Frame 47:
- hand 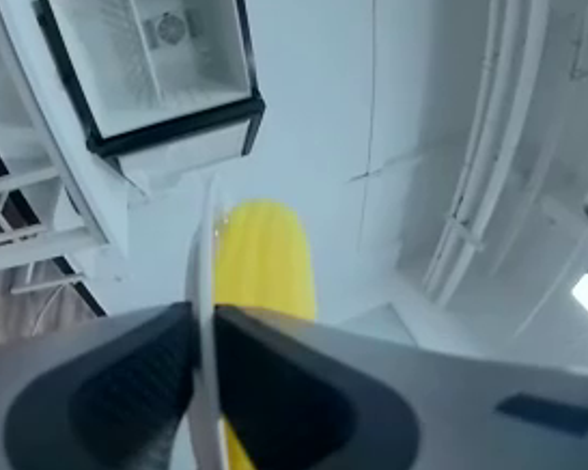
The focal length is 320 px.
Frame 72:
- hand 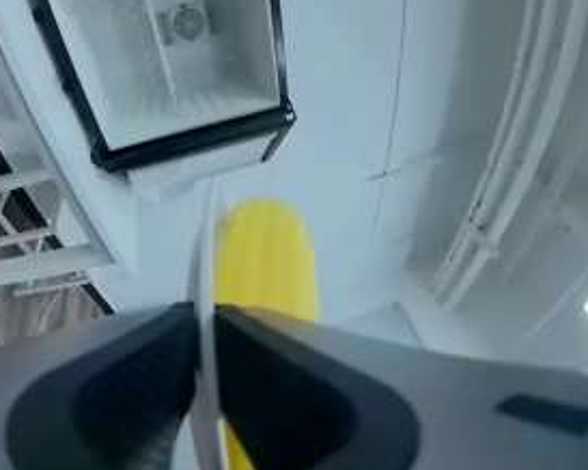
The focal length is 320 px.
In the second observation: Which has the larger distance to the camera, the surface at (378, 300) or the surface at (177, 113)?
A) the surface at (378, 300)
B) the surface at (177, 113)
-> A) the surface at (378, 300)
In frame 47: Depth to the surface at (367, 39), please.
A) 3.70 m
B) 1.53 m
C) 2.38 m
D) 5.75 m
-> B) 1.53 m
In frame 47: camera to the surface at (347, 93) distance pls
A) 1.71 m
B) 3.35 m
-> A) 1.71 m
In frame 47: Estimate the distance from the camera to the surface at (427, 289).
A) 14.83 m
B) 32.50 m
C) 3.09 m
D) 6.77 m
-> C) 3.09 m
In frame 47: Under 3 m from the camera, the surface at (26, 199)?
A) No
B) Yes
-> B) Yes
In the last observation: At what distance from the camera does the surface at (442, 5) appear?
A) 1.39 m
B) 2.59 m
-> A) 1.39 m
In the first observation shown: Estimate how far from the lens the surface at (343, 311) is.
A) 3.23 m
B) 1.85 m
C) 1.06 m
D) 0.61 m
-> A) 3.23 m
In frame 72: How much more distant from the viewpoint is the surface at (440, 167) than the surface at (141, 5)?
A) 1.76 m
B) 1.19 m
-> A) 1.76 m
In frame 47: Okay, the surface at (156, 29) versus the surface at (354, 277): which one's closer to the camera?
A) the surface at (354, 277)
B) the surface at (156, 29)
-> B) the surface at (156, 29)
